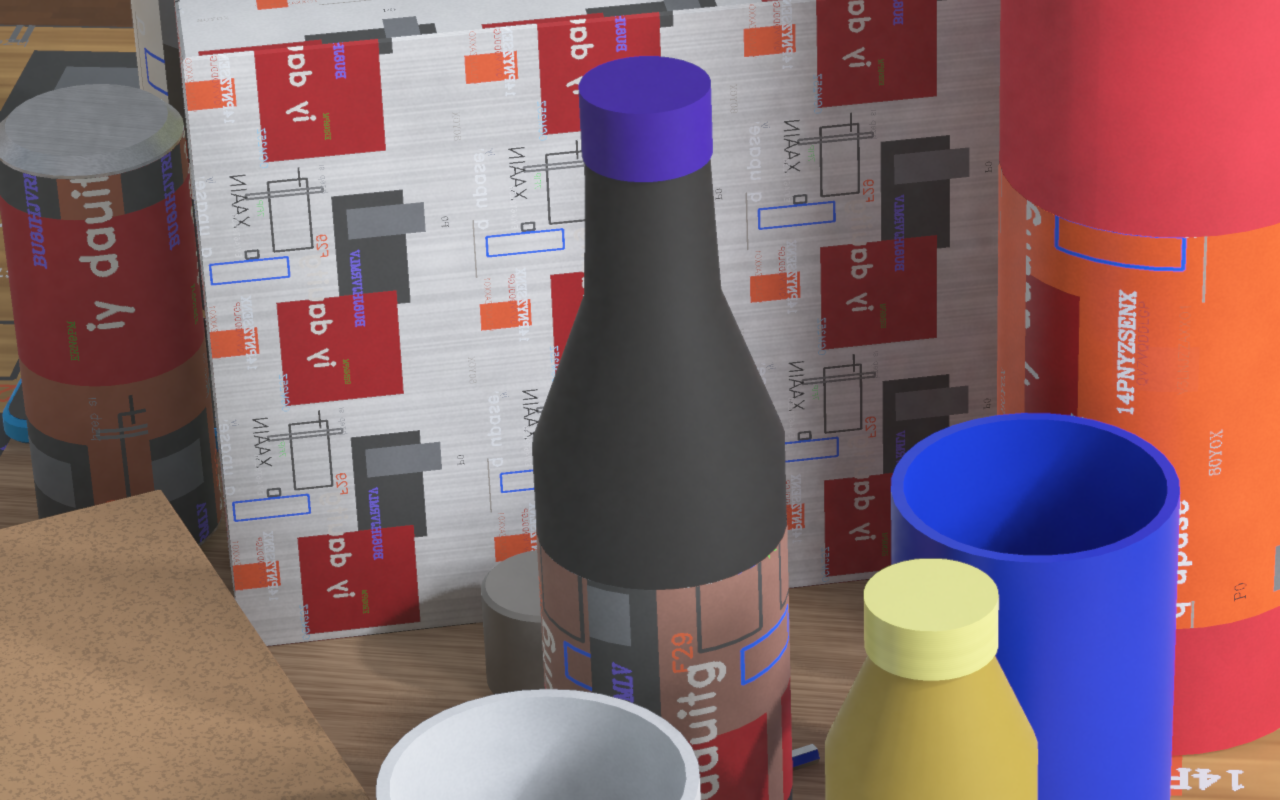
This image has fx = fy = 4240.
How much distance lies between the surface at 477,680 and the surface at 1274,67, point to point? Reply in plain English. That's roughly 11.4 inches.
Could you tell me how far apart the bottle @ 664,452 and the can @ 108,302 really are? Reply in plain English. Close to 9.9 inches.
Give the depth of the can @ 108,302 relative to the camera. Reply in plain English. The can @ 108,302 sits about 46.1 inches away.
The surface at 1,426 or the surface at 843,792: which one is farther away from the camera? Reply in plain English. The surface at 1,426 is the more distant one.
